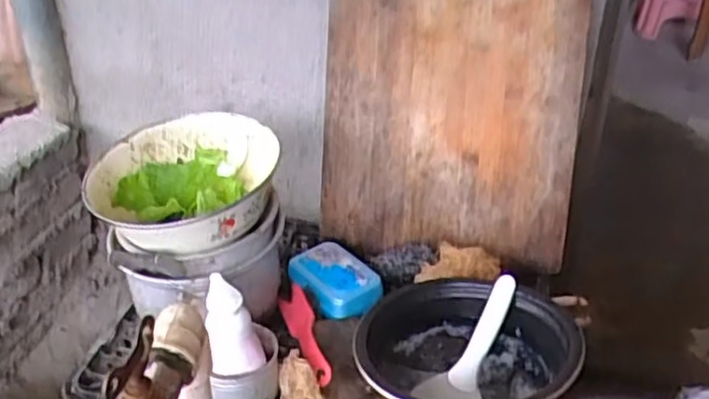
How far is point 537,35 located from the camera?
33.01 inches

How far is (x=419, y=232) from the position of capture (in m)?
0.91

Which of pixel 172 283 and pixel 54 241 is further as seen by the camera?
pixel 54 241

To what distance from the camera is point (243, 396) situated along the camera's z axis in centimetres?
67.5

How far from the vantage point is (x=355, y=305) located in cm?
79.6

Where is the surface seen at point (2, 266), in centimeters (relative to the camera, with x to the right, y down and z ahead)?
(-46.6, 8.8, 92.5)

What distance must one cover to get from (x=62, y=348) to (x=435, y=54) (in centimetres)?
68.3

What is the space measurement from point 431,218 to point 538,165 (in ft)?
0.49

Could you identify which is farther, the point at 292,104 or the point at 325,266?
the point at 292,104

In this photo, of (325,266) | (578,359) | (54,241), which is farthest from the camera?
(54,241)

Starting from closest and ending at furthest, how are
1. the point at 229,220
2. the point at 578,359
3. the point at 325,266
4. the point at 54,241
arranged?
the point at 578,359 < the point at 229,220 < the point at 325,266 < the point at 54,241

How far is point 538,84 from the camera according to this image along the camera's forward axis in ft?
2.82

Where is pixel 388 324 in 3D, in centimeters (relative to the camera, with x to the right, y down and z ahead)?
(3.5, 12.9, 72.1)

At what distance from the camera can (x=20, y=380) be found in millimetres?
988

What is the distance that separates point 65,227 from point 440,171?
22.05 inches

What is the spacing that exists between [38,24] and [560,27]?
2.219 feet

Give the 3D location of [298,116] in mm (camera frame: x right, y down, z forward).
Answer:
(-81, -120, 1005)

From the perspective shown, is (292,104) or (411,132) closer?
(411,132)

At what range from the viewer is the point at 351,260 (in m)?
0.84

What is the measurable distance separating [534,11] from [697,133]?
1432mm

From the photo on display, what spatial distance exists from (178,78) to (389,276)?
1.371 feet

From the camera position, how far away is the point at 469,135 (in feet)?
2.85

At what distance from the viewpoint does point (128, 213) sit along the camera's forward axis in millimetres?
740
